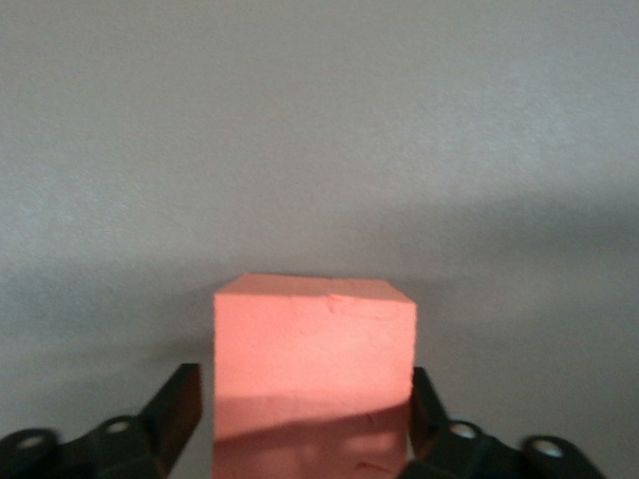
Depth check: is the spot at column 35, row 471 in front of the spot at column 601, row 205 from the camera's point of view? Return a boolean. True
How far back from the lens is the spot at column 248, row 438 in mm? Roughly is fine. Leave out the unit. 131
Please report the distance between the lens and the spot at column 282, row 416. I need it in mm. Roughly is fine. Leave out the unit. 131
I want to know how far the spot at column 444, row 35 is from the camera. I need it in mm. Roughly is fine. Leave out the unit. 176
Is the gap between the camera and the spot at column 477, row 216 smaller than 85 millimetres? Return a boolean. False
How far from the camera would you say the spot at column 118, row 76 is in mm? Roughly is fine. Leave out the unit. 174
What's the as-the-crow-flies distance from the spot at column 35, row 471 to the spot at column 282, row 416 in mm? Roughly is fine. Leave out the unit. 65
